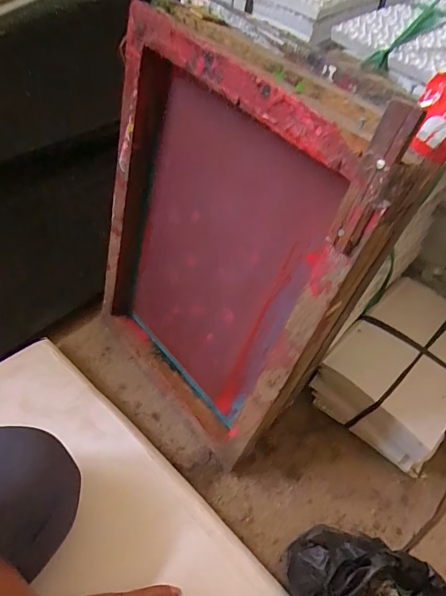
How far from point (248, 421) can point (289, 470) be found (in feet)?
0.460

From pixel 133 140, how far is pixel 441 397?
0.557 meters

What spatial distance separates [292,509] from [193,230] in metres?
0.422

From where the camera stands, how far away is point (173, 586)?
0.439 metres

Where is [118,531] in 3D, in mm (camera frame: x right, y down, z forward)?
(-129, 292, 473)

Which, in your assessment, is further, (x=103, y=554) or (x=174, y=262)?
(x=174, y=262)

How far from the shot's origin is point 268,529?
51.8 centimetres

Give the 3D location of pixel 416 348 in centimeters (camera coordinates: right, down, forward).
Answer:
(30.6, 8.0, 59.6)

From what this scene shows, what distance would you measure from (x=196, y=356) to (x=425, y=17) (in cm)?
47.7

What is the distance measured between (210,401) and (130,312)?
0.219 metres

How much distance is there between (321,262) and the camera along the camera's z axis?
1.140 feet

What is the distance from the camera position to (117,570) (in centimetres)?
44.5

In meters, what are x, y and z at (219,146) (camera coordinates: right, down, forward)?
(-0.002, -0.169, 0.462)

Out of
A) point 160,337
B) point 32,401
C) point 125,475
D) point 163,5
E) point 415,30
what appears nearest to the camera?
point 415,30

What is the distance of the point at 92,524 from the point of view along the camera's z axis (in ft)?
1.558

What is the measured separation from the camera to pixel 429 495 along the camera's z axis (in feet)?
1.797

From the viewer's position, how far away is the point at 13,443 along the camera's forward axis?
42.3 centimetres

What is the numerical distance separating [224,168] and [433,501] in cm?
55.5

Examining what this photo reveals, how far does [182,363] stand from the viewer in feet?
2.113

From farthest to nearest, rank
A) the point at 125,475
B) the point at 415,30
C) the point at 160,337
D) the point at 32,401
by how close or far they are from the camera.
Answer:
the point at 160,337 → the point at 32,401 → the point at 125,475 → the point at 415,30

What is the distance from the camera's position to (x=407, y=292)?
2.227 feet

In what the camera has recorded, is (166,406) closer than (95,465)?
No

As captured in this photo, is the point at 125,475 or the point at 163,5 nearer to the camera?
the point at 163,5
